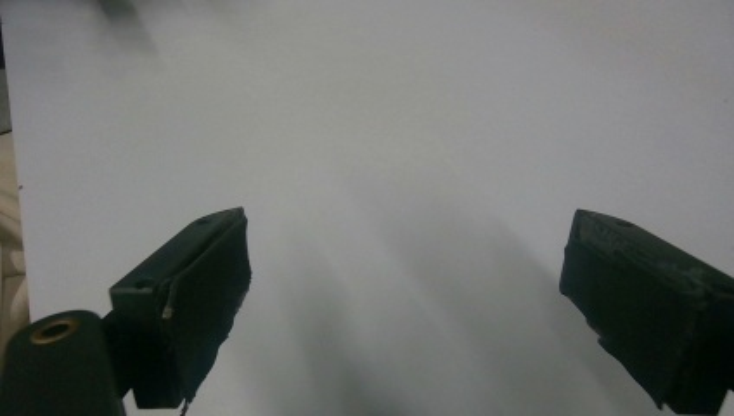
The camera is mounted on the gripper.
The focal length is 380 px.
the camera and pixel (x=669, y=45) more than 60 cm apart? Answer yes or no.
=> No.
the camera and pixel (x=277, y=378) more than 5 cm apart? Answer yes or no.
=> Yes.
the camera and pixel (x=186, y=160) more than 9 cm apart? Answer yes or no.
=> Yes.
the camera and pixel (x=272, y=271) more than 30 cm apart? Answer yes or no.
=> No.
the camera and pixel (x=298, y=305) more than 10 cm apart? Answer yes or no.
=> Yes.
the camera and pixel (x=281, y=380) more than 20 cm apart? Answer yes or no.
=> No.
